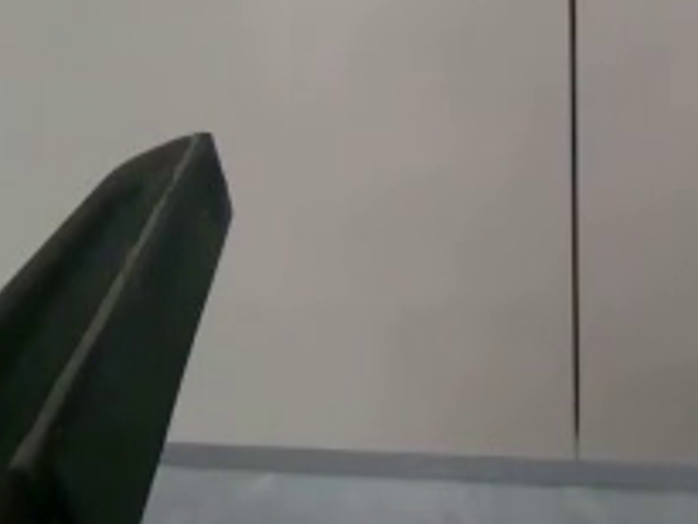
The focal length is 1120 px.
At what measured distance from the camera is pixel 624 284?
57.7cm

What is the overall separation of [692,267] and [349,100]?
201 mm

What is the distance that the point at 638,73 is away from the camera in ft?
1.534

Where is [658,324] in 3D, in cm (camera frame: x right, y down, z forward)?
(17.4, 3.5, 60.1)

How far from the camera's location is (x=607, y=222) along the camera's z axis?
1.787 feet

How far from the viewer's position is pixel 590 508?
822mm

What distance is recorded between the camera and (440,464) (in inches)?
33.41

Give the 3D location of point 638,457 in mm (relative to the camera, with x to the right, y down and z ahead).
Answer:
(190, 128, 708)

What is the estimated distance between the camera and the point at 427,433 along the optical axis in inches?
28.36

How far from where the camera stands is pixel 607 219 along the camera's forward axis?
0.542 m

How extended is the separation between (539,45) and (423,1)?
0.053 m

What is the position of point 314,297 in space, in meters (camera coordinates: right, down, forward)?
(-0.016, 0.018, 0.627)

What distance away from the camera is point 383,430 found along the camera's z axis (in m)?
0.723

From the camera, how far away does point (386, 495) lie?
2.828ft
